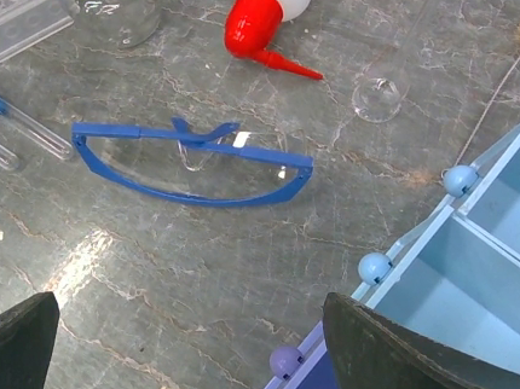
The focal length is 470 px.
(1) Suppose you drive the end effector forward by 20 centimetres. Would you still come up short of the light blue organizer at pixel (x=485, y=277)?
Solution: no
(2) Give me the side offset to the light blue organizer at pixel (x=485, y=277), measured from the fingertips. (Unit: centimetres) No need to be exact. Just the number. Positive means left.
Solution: -16
